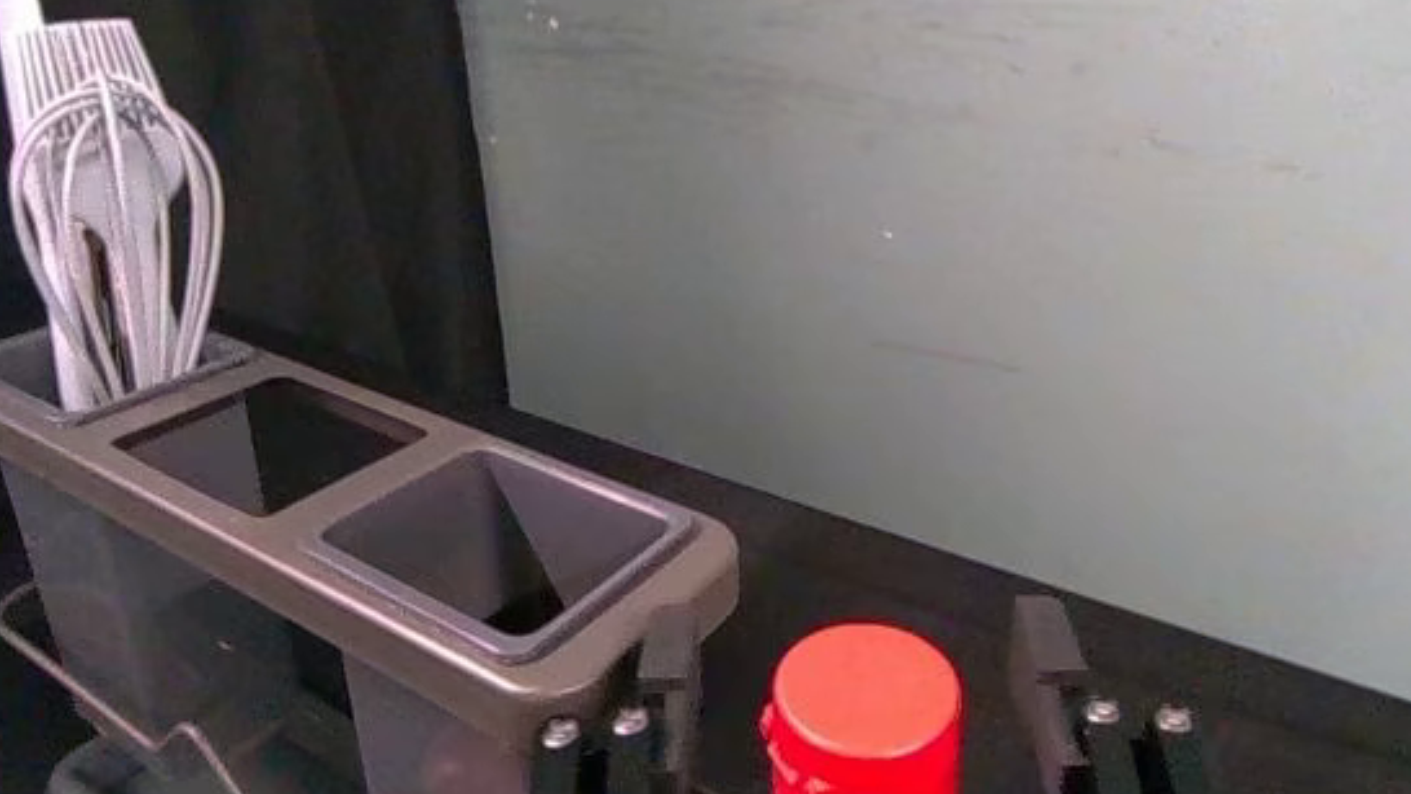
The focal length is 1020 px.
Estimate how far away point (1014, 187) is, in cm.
71.9
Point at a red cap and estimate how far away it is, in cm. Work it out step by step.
Position in the image: (864, 738)
Endpoints: (767, 747), (962, 731)
Size in the image = √((962 − 767)² + (747 − 731)²) = 196 px
True size ≈ 2.9 cm
Depth = focal length × true size ÷ size in the image = 1020 × 2.9 ÷ 196 = 15.1 cm
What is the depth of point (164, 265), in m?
0.28
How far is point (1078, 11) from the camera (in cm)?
66.1
